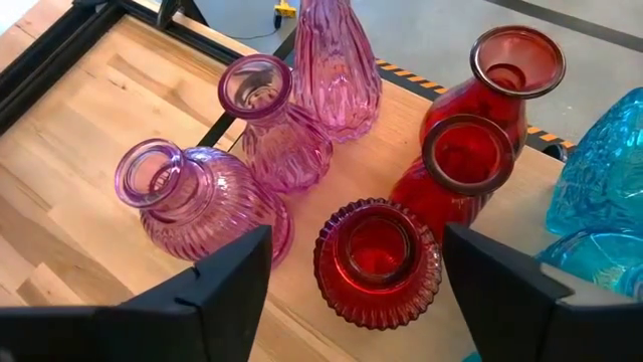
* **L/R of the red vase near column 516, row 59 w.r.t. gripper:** right
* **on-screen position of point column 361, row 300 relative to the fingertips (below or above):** below
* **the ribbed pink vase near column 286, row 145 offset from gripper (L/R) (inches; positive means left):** +1.4
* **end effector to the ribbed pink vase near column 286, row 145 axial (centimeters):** 9.8
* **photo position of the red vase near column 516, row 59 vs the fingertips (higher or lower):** higher
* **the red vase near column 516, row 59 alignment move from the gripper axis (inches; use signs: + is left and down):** [-3.3, -2.2]
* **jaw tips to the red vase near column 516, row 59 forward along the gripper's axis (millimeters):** 78
